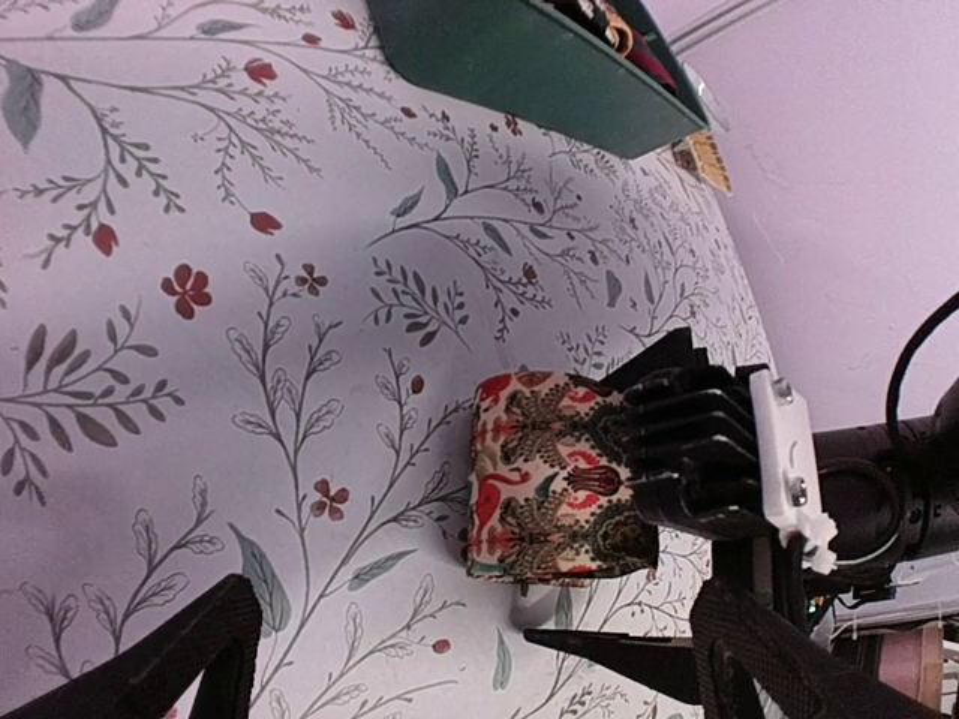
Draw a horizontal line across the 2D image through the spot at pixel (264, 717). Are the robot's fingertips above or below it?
The robot's fingertips appear above the spot at pixel (264, 717) in the 2D image.
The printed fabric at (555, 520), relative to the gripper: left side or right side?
right
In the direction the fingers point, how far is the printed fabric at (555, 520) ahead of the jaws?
The printed fabric at (555, 520): 5.3 cm.
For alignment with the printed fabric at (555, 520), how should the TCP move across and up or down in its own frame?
You'd move 2.4 cm right and 2.6 cm down.
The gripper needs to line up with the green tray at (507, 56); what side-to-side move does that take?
Looks like 1.5 cm right.
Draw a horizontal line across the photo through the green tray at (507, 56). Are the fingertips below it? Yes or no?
Yes.
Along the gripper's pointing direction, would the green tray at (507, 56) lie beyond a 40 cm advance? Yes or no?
No.
